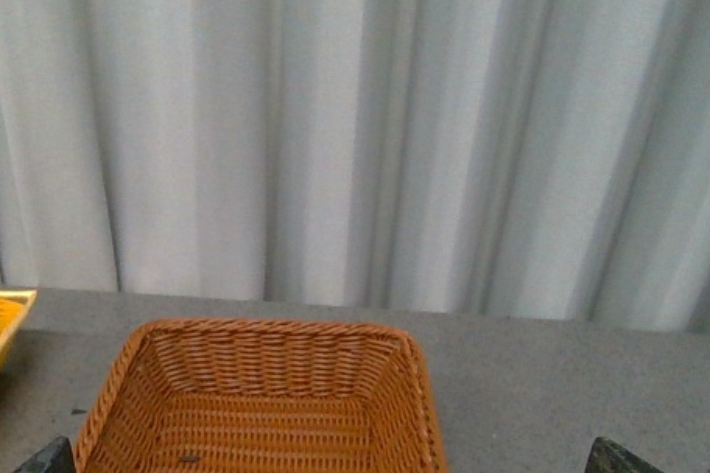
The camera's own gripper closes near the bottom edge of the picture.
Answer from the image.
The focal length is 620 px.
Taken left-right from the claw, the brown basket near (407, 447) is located 0.088 metres to the right.
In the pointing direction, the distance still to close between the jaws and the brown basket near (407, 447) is 0.252 metres.
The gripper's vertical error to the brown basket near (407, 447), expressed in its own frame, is 0.227 metres down.
